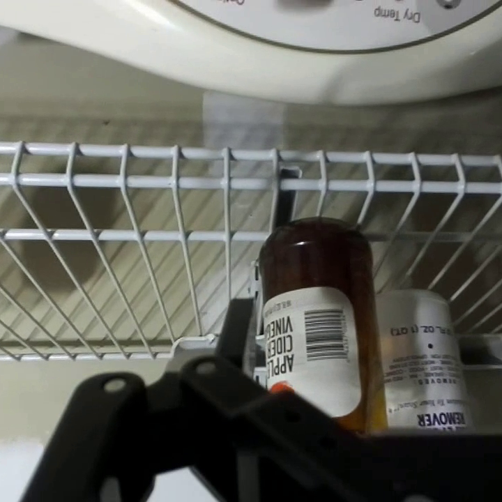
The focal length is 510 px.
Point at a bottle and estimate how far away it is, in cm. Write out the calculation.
Pixel: (320, 319)
Endpoints: (264, 331), (376, 322)
Apparent size = sqrt((376 - 264)^2 + (331 - 322)^2) = 112 px
Physical size: about 5.7 cm
Depth = focal length * physical size / apparent size = 510 * 5.7 / 112 = 26.0 cm
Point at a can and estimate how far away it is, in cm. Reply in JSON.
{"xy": [425, 391], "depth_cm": 33.0}
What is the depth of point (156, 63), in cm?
39.0
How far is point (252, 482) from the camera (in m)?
0.098
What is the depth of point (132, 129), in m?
0.663
